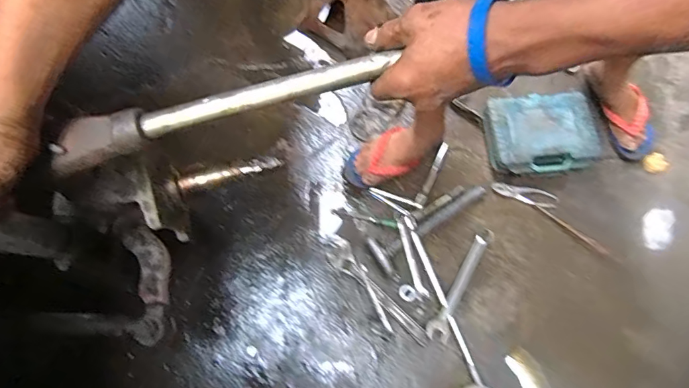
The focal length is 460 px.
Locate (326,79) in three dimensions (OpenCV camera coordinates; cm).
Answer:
(-1.6, -9.8, 38.9)

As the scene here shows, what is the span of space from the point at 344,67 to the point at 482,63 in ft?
0.388

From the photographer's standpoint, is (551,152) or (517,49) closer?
(517,49)

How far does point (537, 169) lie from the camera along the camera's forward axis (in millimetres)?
1021

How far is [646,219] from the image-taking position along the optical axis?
1.030 m

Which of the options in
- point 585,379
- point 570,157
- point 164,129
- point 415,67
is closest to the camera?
point 415,67

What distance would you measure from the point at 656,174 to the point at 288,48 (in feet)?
3.050

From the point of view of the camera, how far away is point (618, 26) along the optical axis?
11.08 inches

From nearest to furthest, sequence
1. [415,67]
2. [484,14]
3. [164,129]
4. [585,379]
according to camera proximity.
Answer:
1. [484,14]
2. [415,67]
3. [164,129]
4. [585,379]

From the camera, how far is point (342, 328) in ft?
3.149

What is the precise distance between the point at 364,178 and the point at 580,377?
0.599 metres

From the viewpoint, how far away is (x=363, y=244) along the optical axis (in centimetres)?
100.1

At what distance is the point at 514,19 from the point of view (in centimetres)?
30.4

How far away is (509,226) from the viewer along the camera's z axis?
1.029 metres

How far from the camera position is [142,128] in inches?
15.45

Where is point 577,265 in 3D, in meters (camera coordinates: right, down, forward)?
(0.510, 0.157, 1.002)

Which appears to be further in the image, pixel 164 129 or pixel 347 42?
pixel 347 42

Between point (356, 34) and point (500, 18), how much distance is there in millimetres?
808

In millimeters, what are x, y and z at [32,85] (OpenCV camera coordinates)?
(-229, -79, 332)

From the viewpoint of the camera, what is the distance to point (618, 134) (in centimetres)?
106.2

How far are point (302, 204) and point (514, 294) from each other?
507mm

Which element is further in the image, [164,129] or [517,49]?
[164,129]

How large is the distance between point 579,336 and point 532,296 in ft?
0.378
